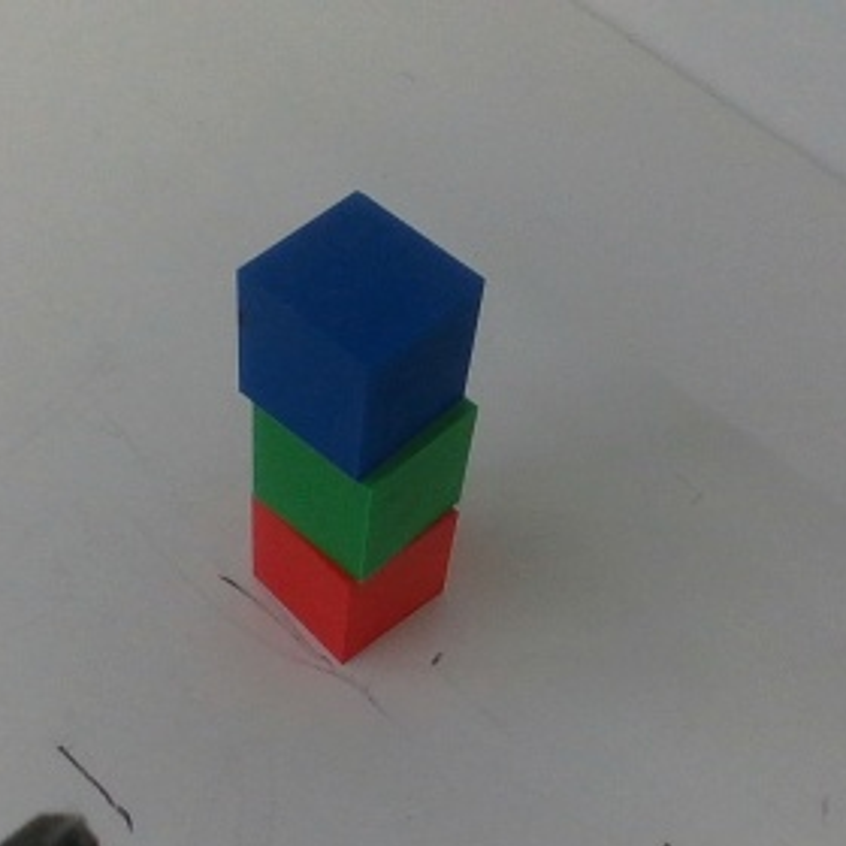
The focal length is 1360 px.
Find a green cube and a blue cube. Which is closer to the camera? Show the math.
Green cube: pixel (361, 518), depth ≈ 41.6 cm
Blue cube: pixel (355, 291), depth ≈ 37.4 cm
Comparison: 37.4 < 41.6
Answer: blue cube
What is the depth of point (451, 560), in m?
0.514
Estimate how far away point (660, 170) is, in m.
0.663
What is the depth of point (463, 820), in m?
0.451
